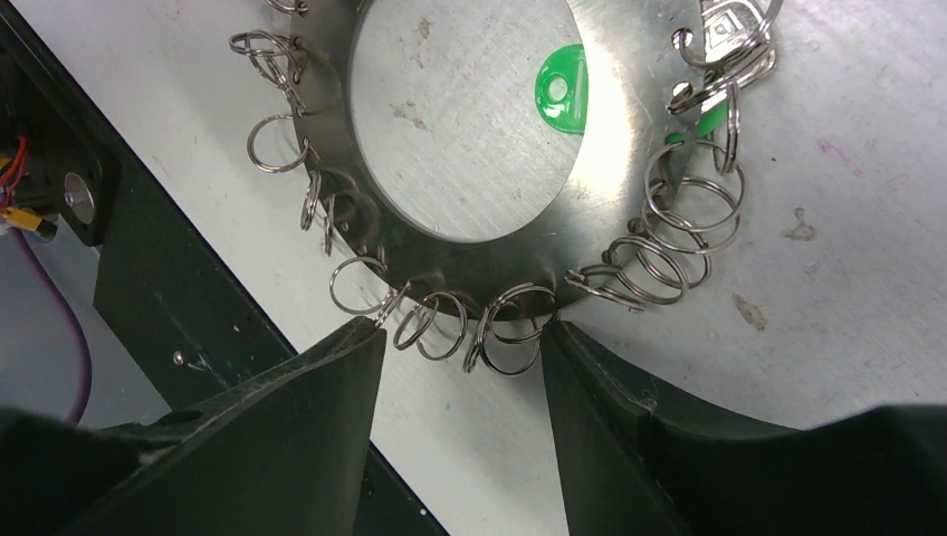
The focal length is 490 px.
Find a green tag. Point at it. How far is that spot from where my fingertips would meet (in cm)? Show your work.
Where the fingertips would meet: at (459, 326), depth ≈ 14.9 cm
Green tag: at (563, 73), depth ≈ 12.8 cm
Forward = object depth - fingertip depth = 12.8 - 14.9 = -2.1 cm
Right of the fingertips ≈ 2.8 cm
Down from the fingertips ≈ -7.0 cm
Straight-line distance = sqrt(forward^2 + right^2 + down^2) = sqrt((-2.1)^2 + 2.8^2 + (-7.0)^2) = 7.8 cm
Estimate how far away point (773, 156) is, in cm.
11.1
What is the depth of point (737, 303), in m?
0.12
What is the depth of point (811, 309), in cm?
11.5
